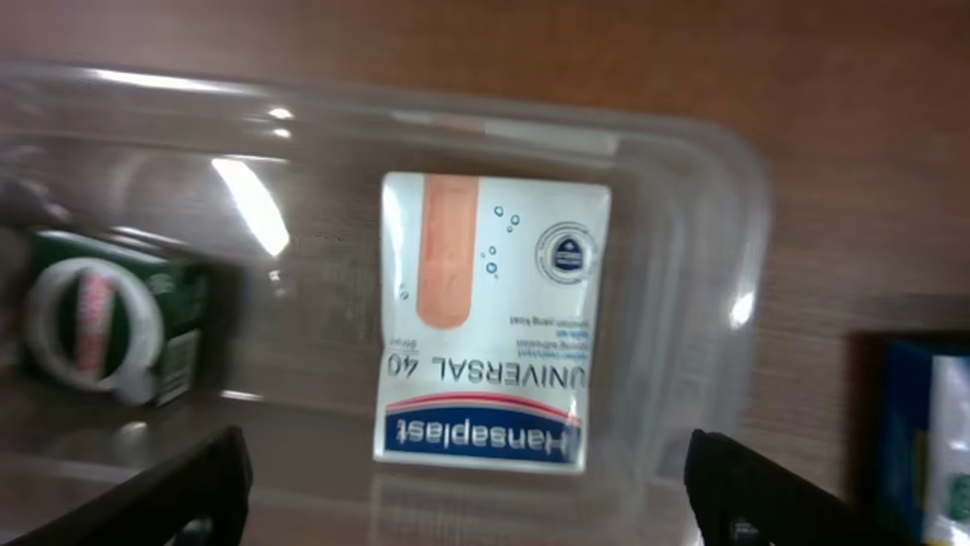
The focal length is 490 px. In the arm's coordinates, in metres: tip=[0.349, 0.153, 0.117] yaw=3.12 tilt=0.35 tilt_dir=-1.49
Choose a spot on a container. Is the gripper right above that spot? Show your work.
Container: pixel (118, 135)
Where the gripper would land: (489, 347)
Error right in the picture: about -0.173 m
Error up in the picture: about 0.086 m
Picture right, in the arm's axes = (cos(yaw), sin(yaw)) = (cos(3.12), sin(3.12)) = (-1.000, 0.022)
Picture up, in the arm's axes = (-sin(yaw), cos(yaw)) = (-0.022, -1.000)
Move = error right * picture right + error up * picture up = -0.173 * (-1.000, 0.022) + 0.086 * (-0.022, -1.000) = (0.171, -0.090) m
New position = tip + move = (0.349, 0.153) + (0.171, -0.090) = (0.520, 0.063) m
Length of the move = sqrt(0.171^2 + (-0.090)^2) = 0.193 m
Lined up (within 0.02 m)? 0.193 >= 0.02, so no
